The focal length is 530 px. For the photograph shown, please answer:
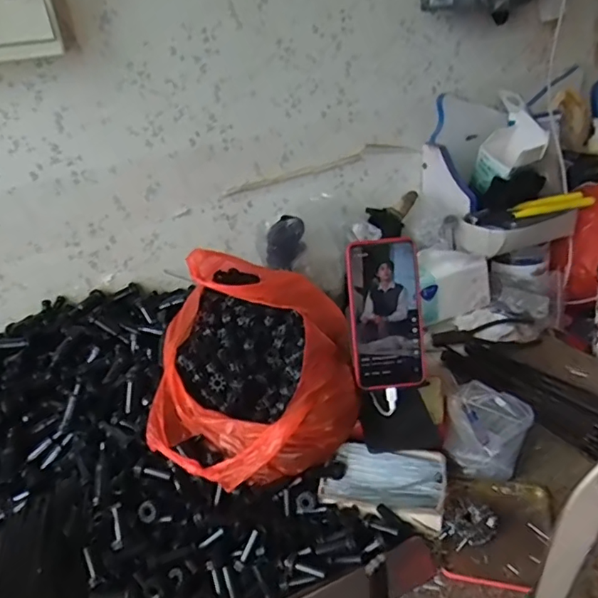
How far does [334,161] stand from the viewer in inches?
35.35

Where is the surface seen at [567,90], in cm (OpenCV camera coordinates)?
(52.1, -40.4, 103.0)

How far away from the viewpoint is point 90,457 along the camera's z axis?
1.860 ft

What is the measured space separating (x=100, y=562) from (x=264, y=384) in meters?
0.23

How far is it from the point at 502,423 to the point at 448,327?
0.746 ft

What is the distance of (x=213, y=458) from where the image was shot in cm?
56.7

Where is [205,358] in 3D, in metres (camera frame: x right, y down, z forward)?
(-0.106, 0.068, 0.604)

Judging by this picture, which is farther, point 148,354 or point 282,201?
point 282,201

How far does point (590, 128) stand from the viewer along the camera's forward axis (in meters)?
1.07

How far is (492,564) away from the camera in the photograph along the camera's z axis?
1.627 ft

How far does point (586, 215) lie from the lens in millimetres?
881

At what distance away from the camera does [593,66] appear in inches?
40.22

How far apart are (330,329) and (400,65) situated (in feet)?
1.70

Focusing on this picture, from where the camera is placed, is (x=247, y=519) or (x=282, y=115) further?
(x=282, y=115)

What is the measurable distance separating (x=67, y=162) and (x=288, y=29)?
14.71 inches

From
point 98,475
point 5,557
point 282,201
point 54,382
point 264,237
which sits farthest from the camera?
point 282,201

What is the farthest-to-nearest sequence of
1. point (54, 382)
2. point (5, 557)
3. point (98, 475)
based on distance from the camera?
point (54, 382), point (98, 475), point (5, 557)

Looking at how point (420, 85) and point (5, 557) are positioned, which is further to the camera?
point (420, 85)

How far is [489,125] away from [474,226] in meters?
0.24

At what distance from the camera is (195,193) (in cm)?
82.6

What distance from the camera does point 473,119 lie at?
3.202 ft

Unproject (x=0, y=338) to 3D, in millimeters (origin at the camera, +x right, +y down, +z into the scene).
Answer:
(-419, 55, 745)

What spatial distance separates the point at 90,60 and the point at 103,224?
0.22 m
